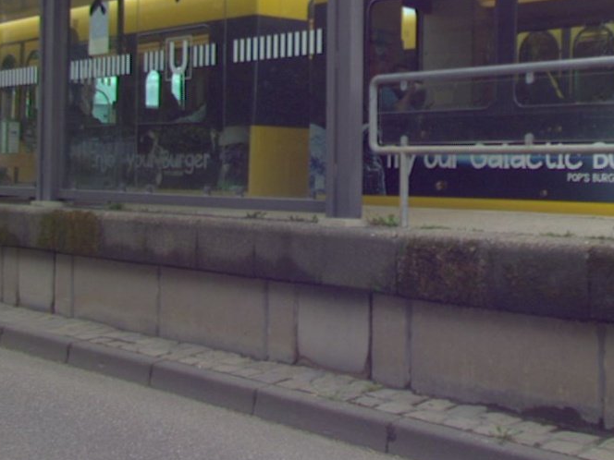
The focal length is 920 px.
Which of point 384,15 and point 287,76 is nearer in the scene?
point 384,15

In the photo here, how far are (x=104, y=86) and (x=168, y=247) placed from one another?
273 centimetres

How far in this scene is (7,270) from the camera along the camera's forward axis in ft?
27.8

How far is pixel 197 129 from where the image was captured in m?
10.6

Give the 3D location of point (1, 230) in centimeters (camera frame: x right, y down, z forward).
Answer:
(-266, -1, 835)

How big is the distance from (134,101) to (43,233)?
1361mm

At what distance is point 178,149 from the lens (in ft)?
35.8

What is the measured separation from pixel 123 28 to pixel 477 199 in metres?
5.84

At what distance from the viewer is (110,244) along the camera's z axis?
710 cm

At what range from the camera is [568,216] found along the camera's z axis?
684 cm

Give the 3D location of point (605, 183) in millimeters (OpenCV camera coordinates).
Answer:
(2312, -348, 6987)

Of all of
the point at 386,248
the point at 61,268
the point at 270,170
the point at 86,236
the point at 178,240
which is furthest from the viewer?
the point at 270,170

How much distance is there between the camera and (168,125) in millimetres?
11961

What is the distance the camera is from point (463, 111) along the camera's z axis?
7.88 m

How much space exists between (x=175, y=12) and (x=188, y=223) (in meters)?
5.17

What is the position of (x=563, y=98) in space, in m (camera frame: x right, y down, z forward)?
(2.11, -1.05, 7.39)

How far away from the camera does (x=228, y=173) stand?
33.4 feet

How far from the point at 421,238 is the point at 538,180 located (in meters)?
2.74

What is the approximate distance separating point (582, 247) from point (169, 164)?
23.8ft

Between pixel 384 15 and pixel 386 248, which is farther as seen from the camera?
pixel 384 15

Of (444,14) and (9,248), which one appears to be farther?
(444,14)

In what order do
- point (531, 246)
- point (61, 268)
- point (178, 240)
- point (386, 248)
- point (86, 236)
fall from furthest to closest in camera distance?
point (61, 268) → point (86, 236) → point (178, 240) → point (386, 248) → point (531, 246)

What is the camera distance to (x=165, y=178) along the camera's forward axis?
11043 mm
